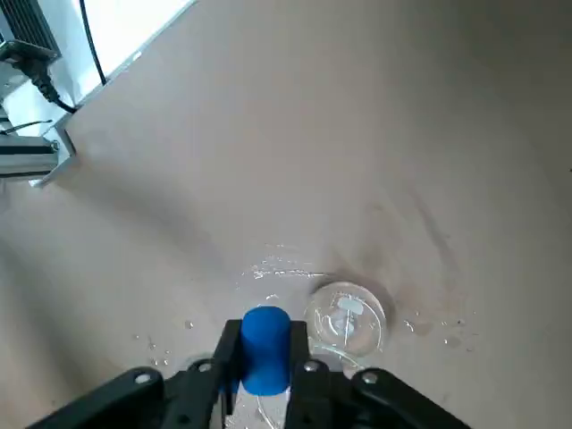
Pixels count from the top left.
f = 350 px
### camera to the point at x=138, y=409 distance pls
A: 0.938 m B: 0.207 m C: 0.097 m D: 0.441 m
C

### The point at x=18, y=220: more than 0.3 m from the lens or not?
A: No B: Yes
B

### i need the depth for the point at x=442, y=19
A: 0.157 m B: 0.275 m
B

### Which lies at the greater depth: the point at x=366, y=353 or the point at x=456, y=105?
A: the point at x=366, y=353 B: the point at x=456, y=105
A

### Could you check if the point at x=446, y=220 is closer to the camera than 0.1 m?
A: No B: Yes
A

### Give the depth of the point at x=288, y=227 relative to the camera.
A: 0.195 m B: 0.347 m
B

